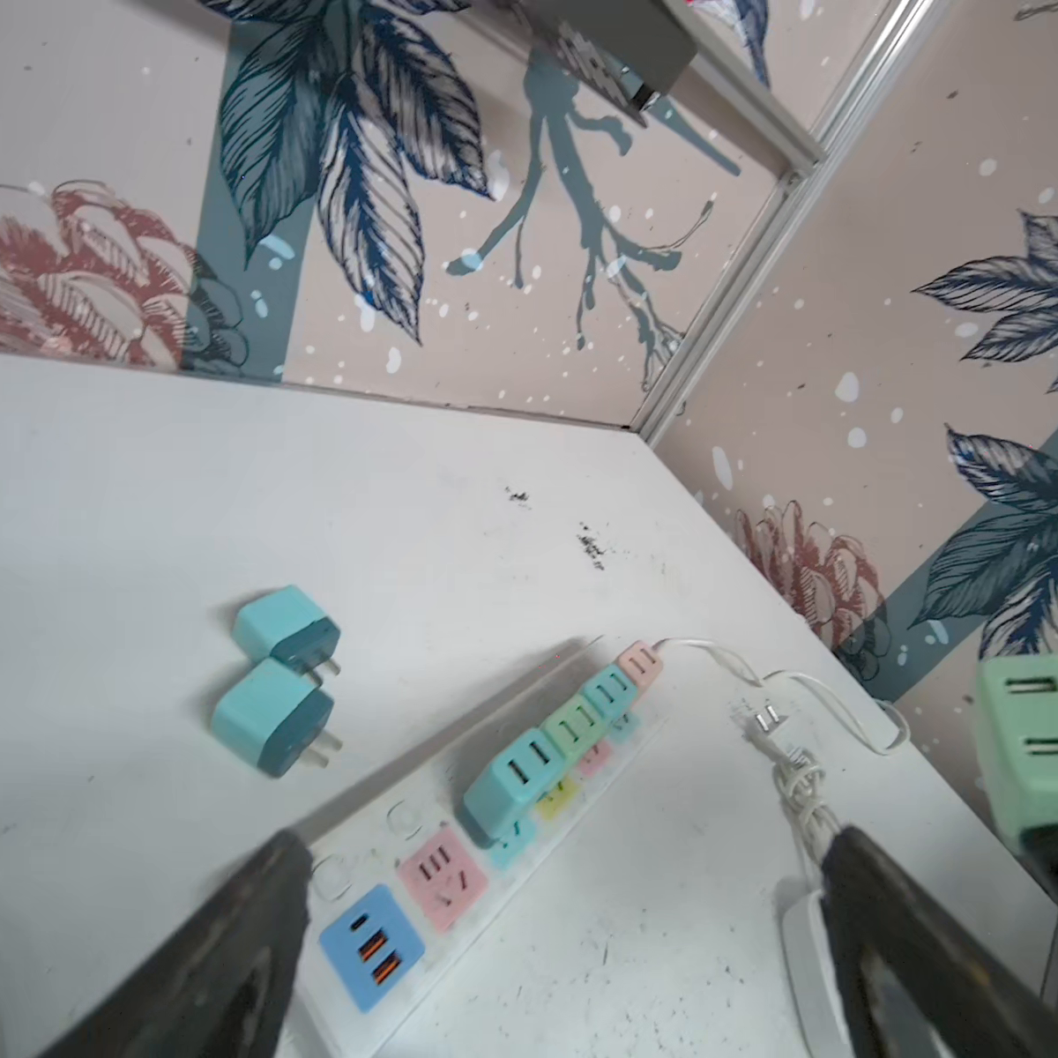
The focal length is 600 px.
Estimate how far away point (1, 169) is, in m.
0.399
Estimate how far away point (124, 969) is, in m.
0.232
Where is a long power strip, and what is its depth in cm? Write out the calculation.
Position in the image: (411, 890)
Edge pixels: (384, 793), (506, 902)
Apparent span = sqrt((506 - 384)^2 + (902 - 793)^2) = 164 px
Actual span: about 7.8 cm
Depth = focal length * actual span / apparent span = 600 * 7.8 / 164 = 28.5 cm
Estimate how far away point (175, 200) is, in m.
0.463
